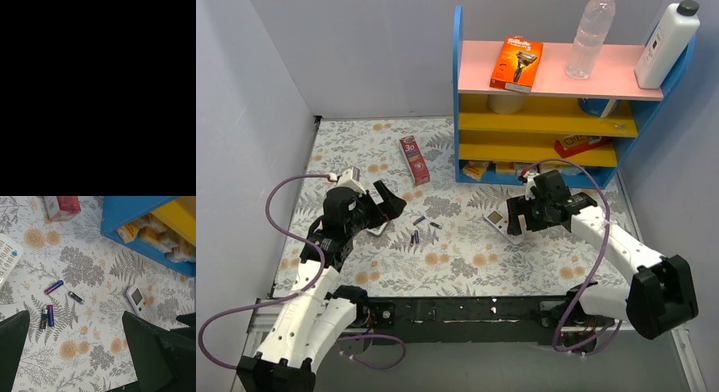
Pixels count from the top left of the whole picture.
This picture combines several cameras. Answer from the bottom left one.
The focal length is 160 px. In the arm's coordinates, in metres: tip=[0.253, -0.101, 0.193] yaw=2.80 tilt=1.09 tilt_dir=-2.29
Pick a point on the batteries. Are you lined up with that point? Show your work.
Batteries: at (54, 287)
Spot straight below the gripper: (21, 312)
Gap right in the image ≈ 0.059 m
Gap up in the image ≈ 0.050 m
Image right, in the arm's axes = (cos(yaw), sin(yaw)) = (cos(2.80), sin(2.80)) = (-0.942, 0.335)
Image up, in the arm's axes = (-sin(yaw), cos(yaw)) = (-0.335, -0.942)
Move = gap right * image right + gap up * image up = 0.059 * (-0.942, 0.335) + 0.050 * (-0.335, -0.942) = (-0.072, -0.027) m
New position = tip + move = (0.253, -0.101) + (-0.072, -0.027) = (0.181, -0.128) m
Length of the move = sqrt((-0.072)^2 + (-0.027)^2) = 0.077 m
Lined up (within 0.02 m)? 0.077 >= 0.02, so no
